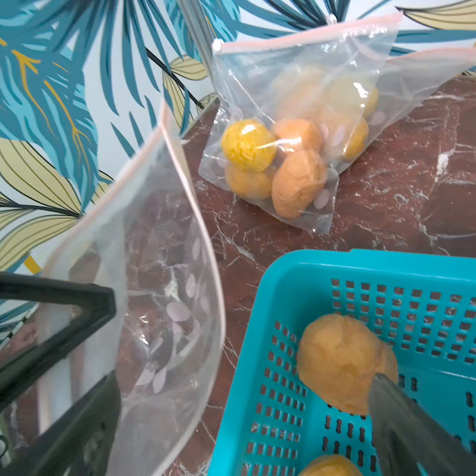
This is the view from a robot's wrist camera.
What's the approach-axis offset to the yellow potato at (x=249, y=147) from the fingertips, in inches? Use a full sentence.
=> The forward offset of the yellow potato at (x=249, y=147) from the gripper's fingertips along the approach axis is 10.2 inches.
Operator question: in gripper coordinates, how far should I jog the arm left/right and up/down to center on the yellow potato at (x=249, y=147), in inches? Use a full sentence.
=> Aligning the claw with the yellow potato at (x=249, y=147) in gripper coordinates takes 0.3 inches right and 1.3 inches up.
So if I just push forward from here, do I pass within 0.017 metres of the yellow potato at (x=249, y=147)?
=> Nope.
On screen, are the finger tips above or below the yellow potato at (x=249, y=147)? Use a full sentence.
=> In the camera image, the finger tips are below the yellow potato at (x=249, y=147).
